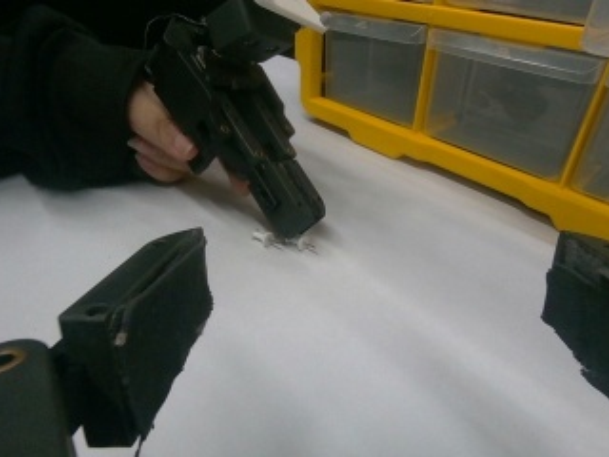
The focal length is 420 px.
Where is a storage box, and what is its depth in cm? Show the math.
Pixel: (512, 90)
Endpoints: (434, 72), (582, 121)
Span in the image = √((582 - 434)² + (121 - 72)²) = 156 px
True span ≈ 11.0 cm
Distance from the camera = focal length × true span / span in the image = 420 × 11.0 / 156 = 29.6 cm
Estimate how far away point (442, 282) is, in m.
0.229
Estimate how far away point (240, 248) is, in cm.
24.6
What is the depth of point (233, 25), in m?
0.226
